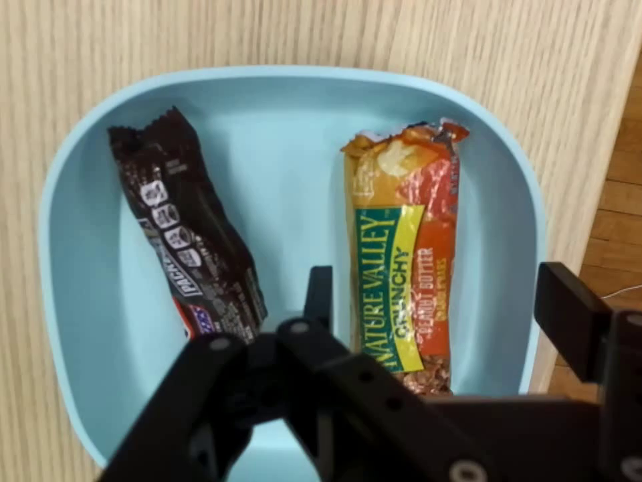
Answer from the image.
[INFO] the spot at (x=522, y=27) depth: 7.2 inches
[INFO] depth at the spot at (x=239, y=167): 7.9 inches
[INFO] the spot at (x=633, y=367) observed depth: 3.5 inches
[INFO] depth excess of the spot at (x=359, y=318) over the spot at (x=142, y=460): 4.0 inches
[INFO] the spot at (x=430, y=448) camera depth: 2.9 inches
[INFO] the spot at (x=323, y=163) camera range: 7.9 inches
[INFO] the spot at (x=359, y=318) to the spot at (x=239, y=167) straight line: 3.1 inches
